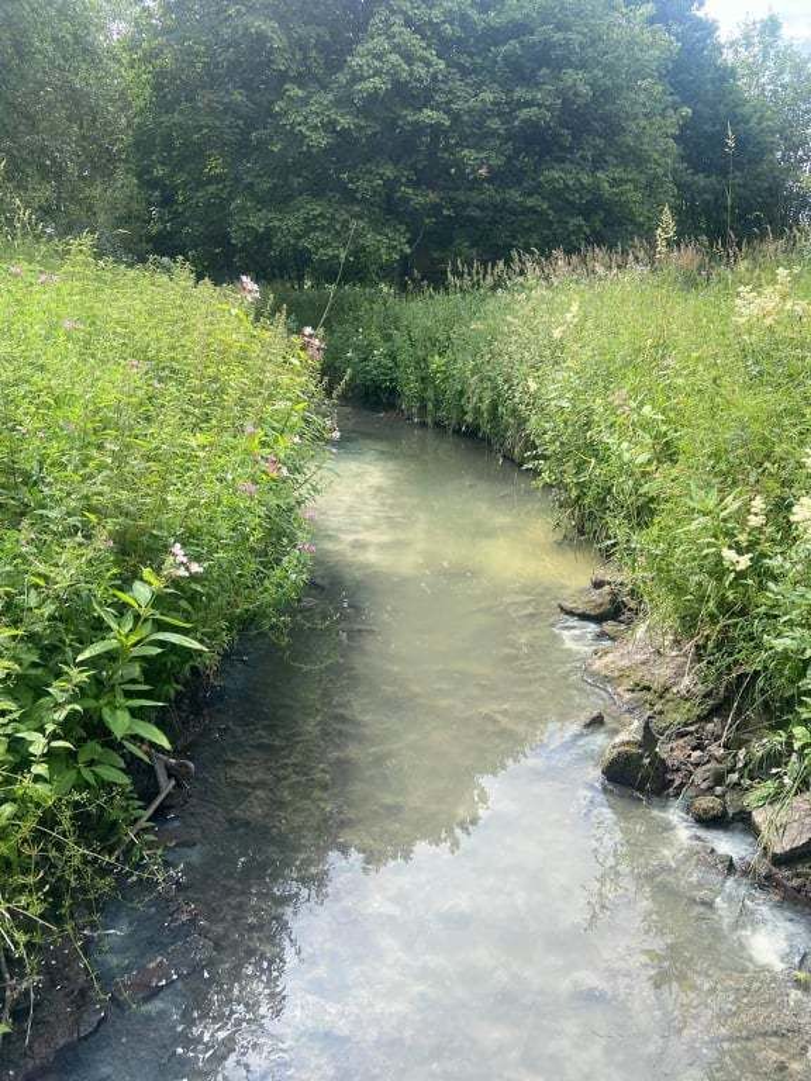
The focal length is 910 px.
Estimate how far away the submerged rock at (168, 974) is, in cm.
327.9
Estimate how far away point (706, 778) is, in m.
4.492
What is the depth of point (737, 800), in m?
4.270
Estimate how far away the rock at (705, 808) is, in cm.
428.5
